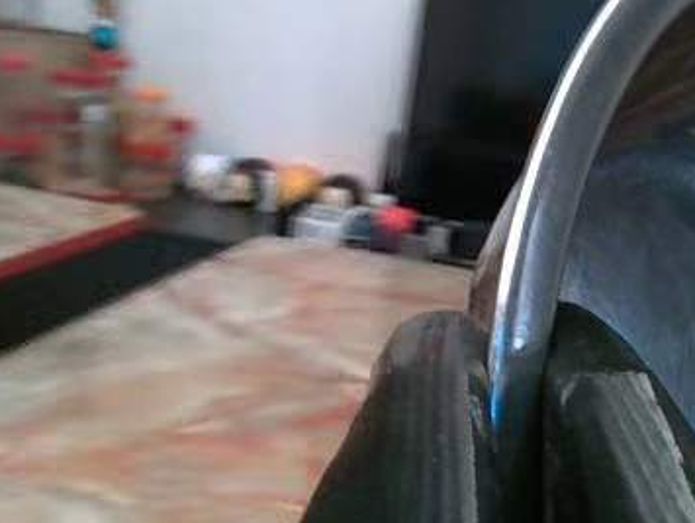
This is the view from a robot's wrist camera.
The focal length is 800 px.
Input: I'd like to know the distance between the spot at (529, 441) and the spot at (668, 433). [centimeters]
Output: Approx. 1.5 cm
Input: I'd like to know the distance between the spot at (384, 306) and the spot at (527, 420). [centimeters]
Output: Approx. 69.0 cm
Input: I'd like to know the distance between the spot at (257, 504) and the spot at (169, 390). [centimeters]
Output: Approx. 14.3 cm
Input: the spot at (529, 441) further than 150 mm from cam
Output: No
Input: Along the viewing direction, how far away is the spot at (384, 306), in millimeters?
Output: Approx. 767 mm
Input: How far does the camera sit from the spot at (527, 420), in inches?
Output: Approx. 3.0 in
